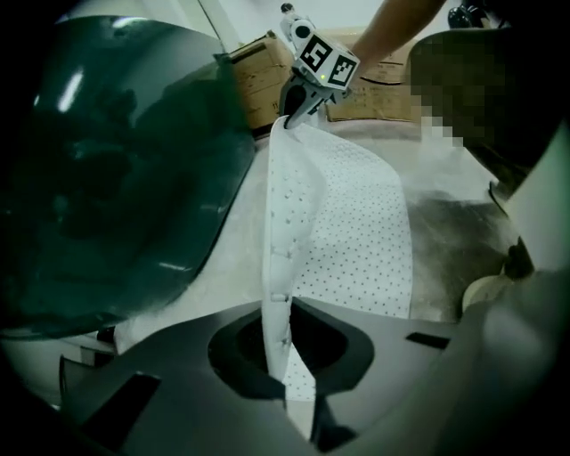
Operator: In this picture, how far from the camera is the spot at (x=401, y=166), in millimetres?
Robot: 309 millimetres
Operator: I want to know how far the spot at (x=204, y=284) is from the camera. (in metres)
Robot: 0.287 metres
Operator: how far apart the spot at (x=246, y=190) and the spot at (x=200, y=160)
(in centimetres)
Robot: 18.9 centimetres
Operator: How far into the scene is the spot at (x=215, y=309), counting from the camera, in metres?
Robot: 0.243 metres
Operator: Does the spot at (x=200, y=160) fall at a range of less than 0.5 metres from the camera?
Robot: yes
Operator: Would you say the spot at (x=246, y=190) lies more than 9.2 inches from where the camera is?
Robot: yes
